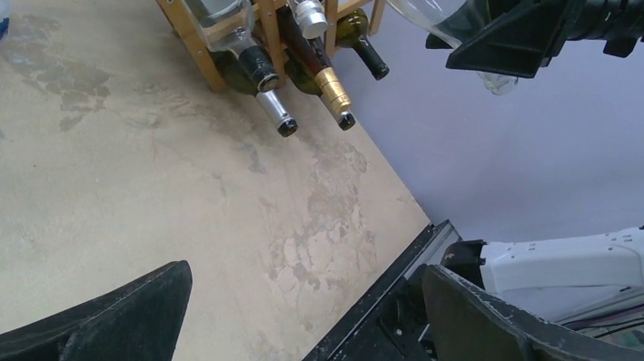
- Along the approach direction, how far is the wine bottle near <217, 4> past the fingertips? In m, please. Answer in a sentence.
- The wine bottle near <217, 4> lies ahead of the gripper tips, along the gripper axis, by 0.375 m.
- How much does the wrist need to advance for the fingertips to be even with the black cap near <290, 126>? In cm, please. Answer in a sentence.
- Moving straight along its axis, the tool tip reaches the level of the black cap near <290, 126> after 36.2 cm.
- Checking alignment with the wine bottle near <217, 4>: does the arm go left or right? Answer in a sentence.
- To line up with the wine bottle near <217, 4>, the gripper must shift left.
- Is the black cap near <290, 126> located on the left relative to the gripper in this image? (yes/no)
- yes
